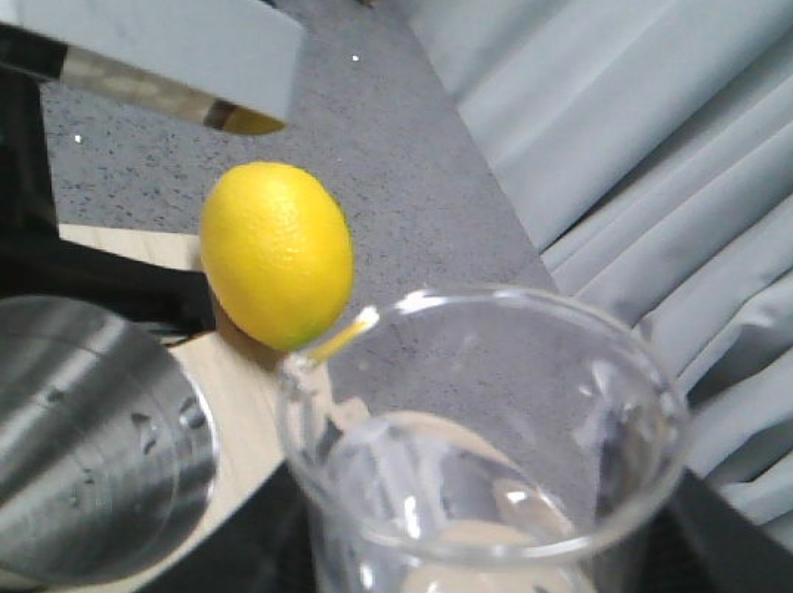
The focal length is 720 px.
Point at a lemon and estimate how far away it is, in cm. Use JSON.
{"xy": [276, 254], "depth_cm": 29.8}
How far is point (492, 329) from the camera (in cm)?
11.4
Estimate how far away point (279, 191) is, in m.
0.31
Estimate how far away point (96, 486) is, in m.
0.13
